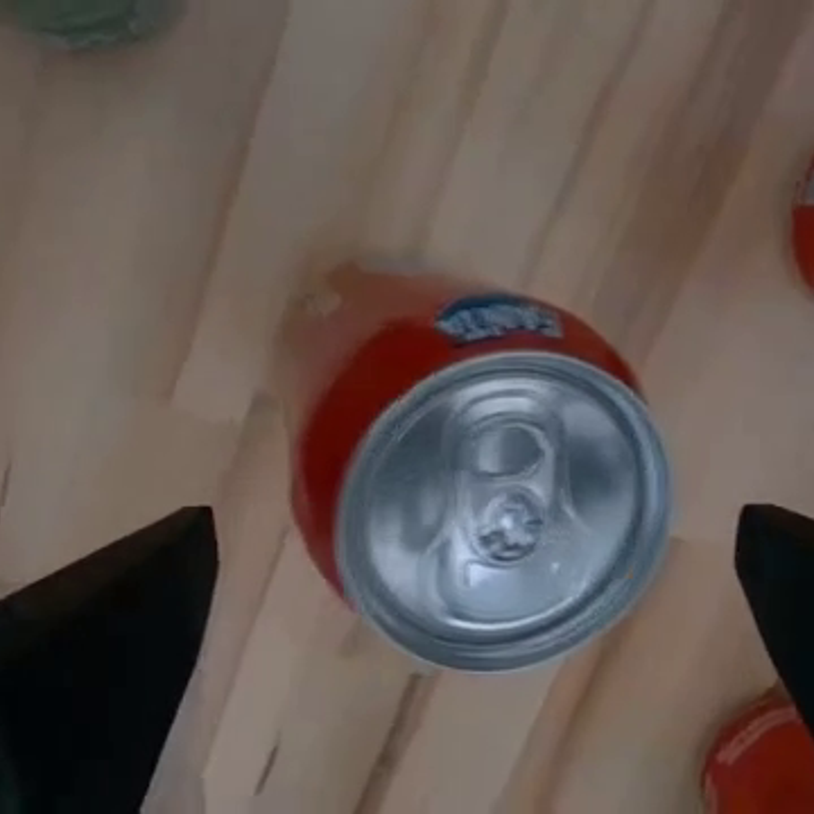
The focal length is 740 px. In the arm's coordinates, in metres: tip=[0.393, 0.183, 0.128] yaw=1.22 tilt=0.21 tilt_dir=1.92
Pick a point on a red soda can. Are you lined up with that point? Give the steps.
Red soda can: at (480, 471)
Spot straight below the gripper: (466, 535)
Gap right in the image ≈ 0.003 m
Gap up in the image ≈ 0.011 m
Image right, in the arm's axes = (cos(yaw), sin(yaw)) = (cos(1.22), sin(1.22)) = (0.344, 0.939)
Image up, in the arm's axes = (-sin(yaw), cos(yaw)) = (-0.939, 0.344)
Move = gap right * image right + gap up * image up = 0.003 * (0.344, 0.939) + 0.011 * (-0.939, 0.344) = (-0.009, 0.007) m
Goal = tip + move = (0.393, 0.183) + (-0.009, 0.007) = (0.384, 0.190) m
Length of the move = sqrt((-0.009)^2 + 0.007^2) = 0.011 m
Lined up (within 0.02 m)? 0.011 < 0.02, so yes
